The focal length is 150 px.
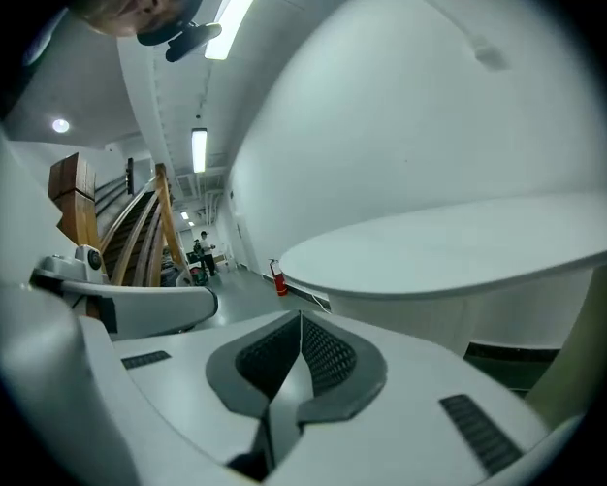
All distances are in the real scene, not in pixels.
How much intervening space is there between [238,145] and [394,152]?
7.728 feet

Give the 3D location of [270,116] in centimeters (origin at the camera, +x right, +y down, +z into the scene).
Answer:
(-33.1, -123.3, 115.6)

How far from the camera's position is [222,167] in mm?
2675

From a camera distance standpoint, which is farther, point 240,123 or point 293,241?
point 240,123

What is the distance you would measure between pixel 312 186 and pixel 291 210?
1.201 ft

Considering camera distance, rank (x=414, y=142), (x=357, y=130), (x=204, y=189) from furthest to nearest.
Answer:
1. (x=204, y=189)
2. (x=357, y=130)
3. (x=414, y=142)

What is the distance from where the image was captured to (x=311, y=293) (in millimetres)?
1469

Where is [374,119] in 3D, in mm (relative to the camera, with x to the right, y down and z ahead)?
(335, -582, 529)

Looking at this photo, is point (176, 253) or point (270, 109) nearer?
point (270, 109)

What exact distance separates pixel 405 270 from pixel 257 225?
218.9 cm

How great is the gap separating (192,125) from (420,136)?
2.643 metres

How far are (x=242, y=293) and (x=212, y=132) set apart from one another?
269.6cm

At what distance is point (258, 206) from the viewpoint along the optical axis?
191.2cm

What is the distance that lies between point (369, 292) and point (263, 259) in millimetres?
2407

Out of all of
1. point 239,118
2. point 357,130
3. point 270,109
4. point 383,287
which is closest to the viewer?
point 383,287

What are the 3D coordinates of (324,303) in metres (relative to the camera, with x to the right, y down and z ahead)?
(0.197, 0.572, 1.330)

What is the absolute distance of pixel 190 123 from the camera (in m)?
1.413

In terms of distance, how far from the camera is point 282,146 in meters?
1.153

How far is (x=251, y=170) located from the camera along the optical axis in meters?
1.782

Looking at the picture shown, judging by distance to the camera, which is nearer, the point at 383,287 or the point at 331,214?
the point at 383,287

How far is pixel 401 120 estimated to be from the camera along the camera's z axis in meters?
0.441

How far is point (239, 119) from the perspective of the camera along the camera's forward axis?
1725 mm

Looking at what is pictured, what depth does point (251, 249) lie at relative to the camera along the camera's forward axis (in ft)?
9.214
